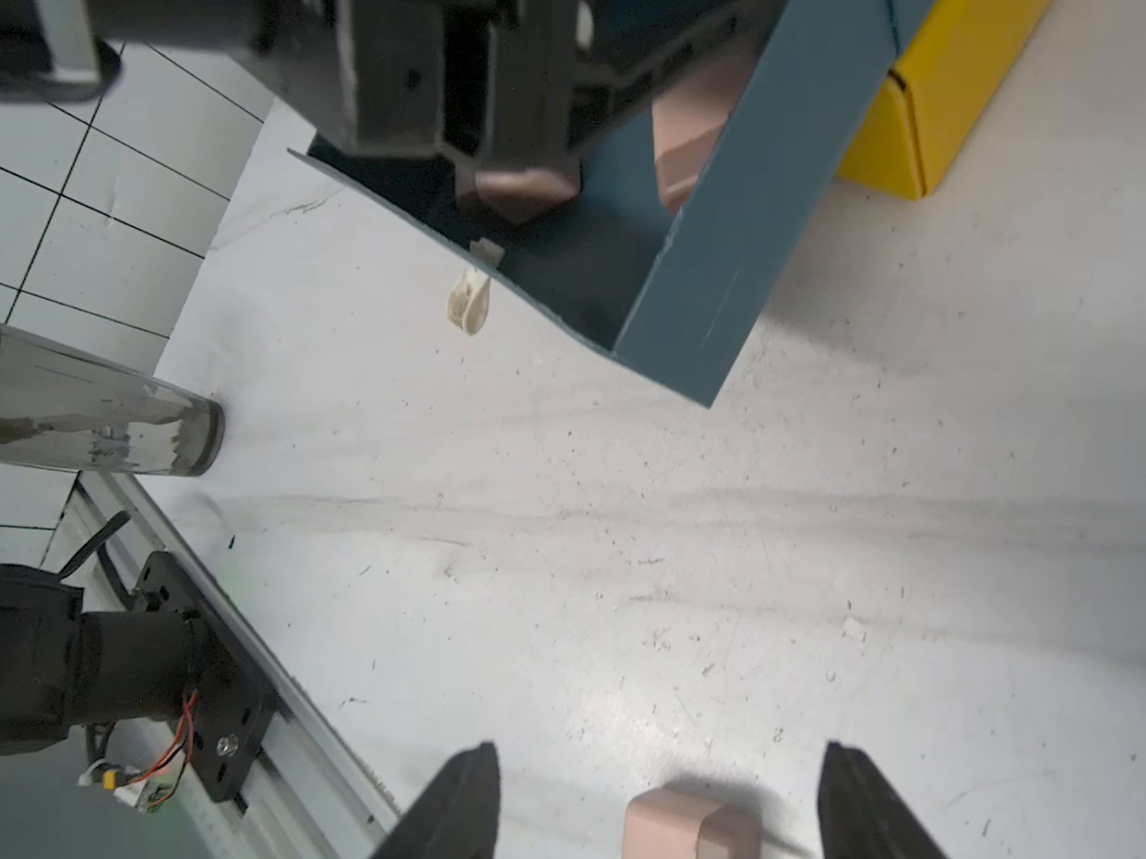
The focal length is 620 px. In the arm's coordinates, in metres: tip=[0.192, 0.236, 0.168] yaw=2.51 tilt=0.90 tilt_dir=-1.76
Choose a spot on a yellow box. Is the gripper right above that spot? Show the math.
Yellow box: pixel (975, 41)
Where the gripper would land: (863, 708)
Offset right in the image ≈ 0.067 m
Offset up in the image ≈ 0.209 m
Image right, in the arm's axes = (cos(yaw), sin(yaw)) = (cos(2.51), sin(2.51)) = (-0.807, 0.590)
Image up, in the arm's axes = (-sin(yaw), cos(yaw)) = (-0.590, -0.807)
Move = offset right · image right + offset up · image up = 0.067 · (-0.807, 0.590) + 0.209 · (-0.590, -0.807) = (-0.177, -0.129) m
Goal = tip + move = (0.192, 0.236) + (-0.177, -0.129) = (0.015, 0.107) m
Length of the move = √((-0.177)² + (-0.129)²) = 0.219 m
Lined up (within 0.02 m)? 0.219 ≥ 0.02, so no
